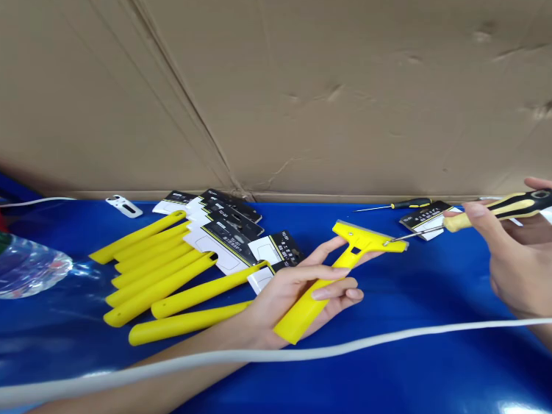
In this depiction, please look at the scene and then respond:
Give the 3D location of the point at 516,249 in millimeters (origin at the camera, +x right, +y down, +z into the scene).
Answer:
(215, 52, 168)

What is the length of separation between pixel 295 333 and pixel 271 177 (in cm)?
29.9

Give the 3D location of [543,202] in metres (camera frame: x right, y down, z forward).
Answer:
(0.238, -0.004, 0.160)

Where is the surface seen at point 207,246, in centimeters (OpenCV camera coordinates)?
(-9.8, 7.8, 38.1)

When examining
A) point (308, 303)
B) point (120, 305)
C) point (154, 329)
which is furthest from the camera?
point (120, 305)

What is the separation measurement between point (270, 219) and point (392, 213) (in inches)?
9.13

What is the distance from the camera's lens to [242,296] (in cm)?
34.2

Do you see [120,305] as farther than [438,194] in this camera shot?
No

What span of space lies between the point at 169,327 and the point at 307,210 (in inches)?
11.42

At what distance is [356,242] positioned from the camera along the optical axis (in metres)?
0.293

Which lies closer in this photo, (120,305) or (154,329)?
(154,329)

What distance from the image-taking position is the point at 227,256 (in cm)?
37.4

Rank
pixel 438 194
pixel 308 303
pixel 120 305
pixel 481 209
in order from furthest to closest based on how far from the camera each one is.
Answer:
pixel 438 194
pixel 120 305
pixel 308 303
pixel 481 209

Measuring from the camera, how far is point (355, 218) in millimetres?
414

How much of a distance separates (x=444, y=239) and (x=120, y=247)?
1.741 ft

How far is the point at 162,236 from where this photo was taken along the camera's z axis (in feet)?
1.416

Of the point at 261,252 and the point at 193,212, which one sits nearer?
the point at 261,252

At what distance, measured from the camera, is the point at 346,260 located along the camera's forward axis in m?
0.272

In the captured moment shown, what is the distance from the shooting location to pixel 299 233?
40.7 centimetres

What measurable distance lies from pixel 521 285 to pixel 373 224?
0.779 ft

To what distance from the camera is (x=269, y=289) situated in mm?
258

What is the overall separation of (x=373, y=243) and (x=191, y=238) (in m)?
0.269

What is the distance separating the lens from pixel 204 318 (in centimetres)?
30.0
